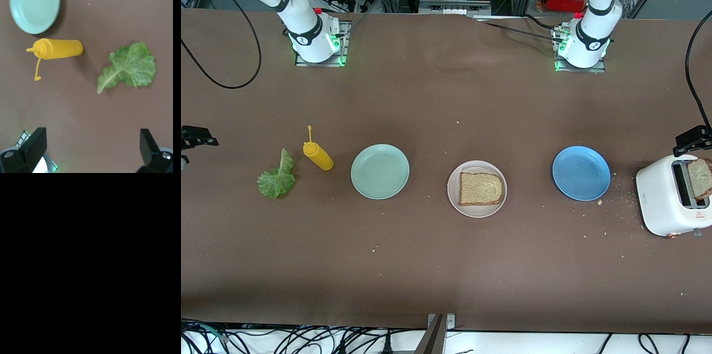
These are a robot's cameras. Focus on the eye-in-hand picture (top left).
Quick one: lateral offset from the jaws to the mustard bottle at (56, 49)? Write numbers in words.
left: ten centimetres
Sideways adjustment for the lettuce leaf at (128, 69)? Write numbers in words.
right: seven centimetres
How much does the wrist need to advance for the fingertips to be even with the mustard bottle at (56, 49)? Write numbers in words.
twenty-three centimetres
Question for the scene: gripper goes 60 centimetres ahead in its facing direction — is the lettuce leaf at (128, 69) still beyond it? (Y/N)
N
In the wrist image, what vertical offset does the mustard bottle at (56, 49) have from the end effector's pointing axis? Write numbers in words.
up: nine centimetres
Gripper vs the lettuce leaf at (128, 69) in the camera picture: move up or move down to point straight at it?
up
